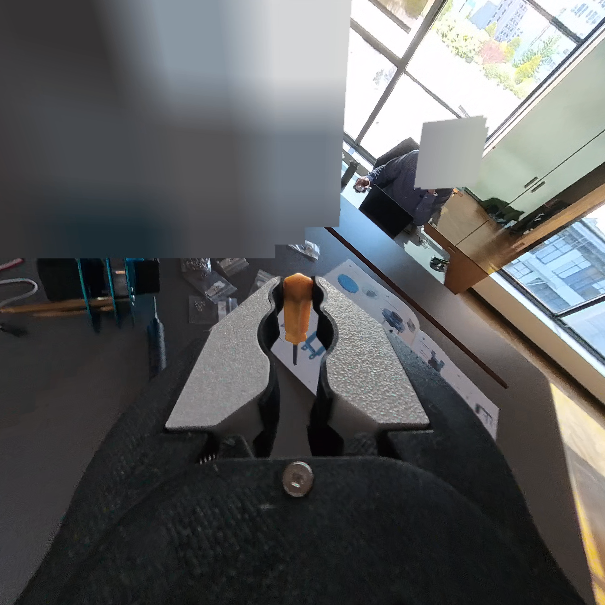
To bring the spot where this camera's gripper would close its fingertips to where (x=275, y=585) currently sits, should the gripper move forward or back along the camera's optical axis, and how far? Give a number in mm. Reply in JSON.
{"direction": "back", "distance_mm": 115}

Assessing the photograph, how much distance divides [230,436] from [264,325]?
0.043 metres

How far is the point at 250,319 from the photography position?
0.100 meters

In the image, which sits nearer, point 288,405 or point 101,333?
point 101,333

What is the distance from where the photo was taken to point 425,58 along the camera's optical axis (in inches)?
100.89

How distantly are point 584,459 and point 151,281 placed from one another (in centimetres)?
393.8

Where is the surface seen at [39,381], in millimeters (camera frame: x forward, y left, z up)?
(222, 230, -69)

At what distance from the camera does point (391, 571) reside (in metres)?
0.040

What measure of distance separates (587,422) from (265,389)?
447.1cm

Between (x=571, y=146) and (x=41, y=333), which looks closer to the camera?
(x=41, y=333)

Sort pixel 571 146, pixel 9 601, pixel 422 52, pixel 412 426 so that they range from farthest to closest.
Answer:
pixel 422 52 → pixel 571 146 → pixel 9 601 → pixel 412 426

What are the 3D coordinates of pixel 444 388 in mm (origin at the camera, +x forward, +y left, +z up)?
(73, -41, -25)

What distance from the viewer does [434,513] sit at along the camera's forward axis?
4.5cm

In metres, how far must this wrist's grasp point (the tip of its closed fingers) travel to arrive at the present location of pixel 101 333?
0.237

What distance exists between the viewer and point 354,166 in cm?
166.3

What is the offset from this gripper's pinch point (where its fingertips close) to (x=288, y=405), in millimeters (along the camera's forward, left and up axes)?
(157, 15, -139)

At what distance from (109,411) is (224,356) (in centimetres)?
22.7

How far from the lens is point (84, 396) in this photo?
0.756 ft

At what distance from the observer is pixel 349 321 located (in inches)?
3.91

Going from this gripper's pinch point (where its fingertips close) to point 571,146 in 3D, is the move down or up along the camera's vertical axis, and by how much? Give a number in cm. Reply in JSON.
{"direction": "up", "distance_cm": 119.2}

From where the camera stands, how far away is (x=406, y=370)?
3.10 inches

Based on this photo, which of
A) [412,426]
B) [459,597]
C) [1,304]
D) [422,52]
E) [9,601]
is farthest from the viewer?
[422,52]

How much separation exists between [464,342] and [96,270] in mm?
649

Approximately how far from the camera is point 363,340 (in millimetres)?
90

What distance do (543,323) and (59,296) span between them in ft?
13.652

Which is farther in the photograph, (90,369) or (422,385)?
(90,369)

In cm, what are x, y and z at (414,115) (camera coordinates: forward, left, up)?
(284.9, -125.4, 209.9)
